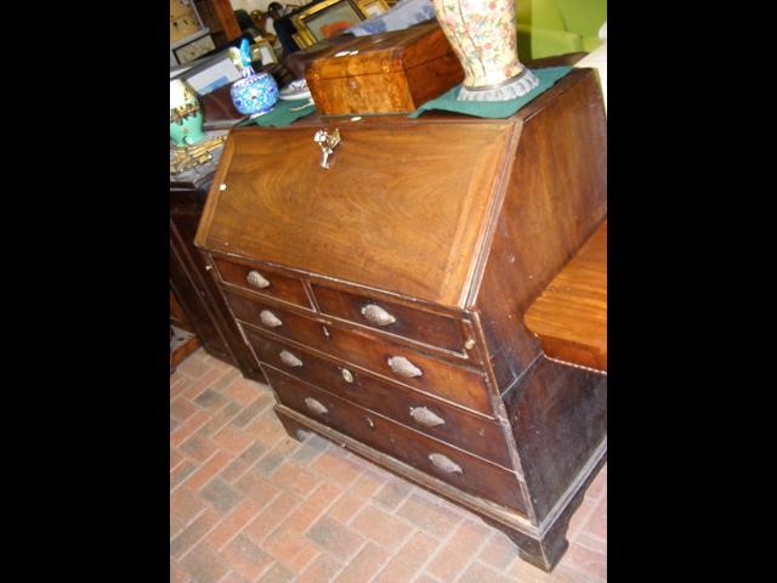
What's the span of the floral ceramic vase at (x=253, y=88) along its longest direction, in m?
around 0.26 m
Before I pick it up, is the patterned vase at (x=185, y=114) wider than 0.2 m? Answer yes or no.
no
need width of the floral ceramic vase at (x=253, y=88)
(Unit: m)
around 0.16 m
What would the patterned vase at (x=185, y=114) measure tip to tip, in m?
around 0.25 m
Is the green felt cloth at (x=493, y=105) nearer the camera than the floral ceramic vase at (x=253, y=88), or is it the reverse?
the green felt cloth
